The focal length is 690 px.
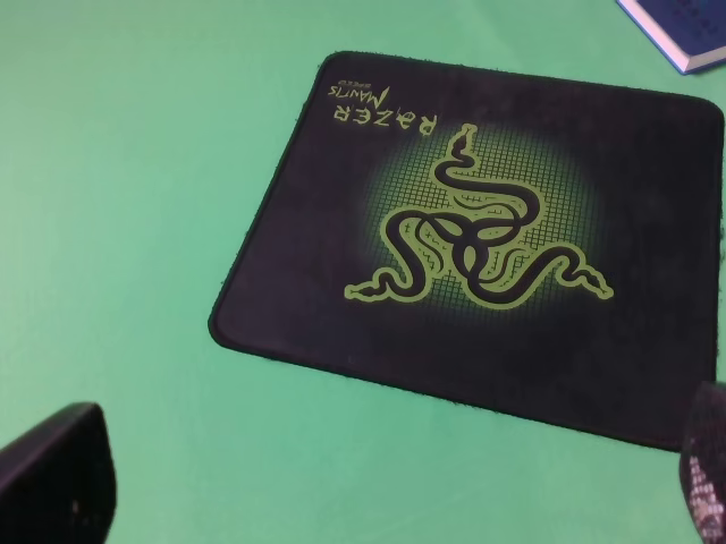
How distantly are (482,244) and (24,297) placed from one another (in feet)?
0.909

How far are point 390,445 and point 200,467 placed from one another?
9.9 cm

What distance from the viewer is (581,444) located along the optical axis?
35.2 centimetres

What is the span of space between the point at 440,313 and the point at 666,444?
0.955ft

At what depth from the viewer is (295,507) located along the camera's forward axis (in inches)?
13.55

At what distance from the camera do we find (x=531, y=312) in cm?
39.0

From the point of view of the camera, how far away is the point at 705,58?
18.82 inches

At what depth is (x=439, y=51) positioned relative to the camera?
0.505 m

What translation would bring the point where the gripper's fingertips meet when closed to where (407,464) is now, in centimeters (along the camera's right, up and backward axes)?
(1.6, -6.6, -22.8)

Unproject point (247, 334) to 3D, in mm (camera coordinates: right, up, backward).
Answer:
(-70, -33, -394)

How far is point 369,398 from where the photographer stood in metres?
0.371

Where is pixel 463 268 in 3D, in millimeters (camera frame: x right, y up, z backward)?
(55, 5, -408)

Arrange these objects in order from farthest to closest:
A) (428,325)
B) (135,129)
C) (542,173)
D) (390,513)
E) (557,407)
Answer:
(135,129)
(542,173)
(428,325)
(557,407)
(390,513)

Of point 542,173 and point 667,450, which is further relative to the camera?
point 542,173

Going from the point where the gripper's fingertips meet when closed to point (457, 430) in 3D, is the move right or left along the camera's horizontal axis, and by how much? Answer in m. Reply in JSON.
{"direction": "right", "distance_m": 0.042}

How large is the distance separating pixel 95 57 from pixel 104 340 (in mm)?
242

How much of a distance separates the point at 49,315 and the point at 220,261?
0.103 m

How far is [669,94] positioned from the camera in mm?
470

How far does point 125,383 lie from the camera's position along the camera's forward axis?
1.258 ft

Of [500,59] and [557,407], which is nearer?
[557,407]

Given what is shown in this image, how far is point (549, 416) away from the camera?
360 mm

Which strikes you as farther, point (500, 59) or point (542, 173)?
point (500, 59)

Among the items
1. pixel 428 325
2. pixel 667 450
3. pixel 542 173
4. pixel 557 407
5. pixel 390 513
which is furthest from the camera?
pixel 542 173

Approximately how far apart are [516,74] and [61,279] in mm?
331

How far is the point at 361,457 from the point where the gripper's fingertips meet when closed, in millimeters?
240

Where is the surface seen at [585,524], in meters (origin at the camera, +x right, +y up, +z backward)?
(0.103, -0.119, -0.333)

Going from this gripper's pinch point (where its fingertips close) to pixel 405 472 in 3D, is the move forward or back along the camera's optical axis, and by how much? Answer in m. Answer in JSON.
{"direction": "forward", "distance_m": 0.226}
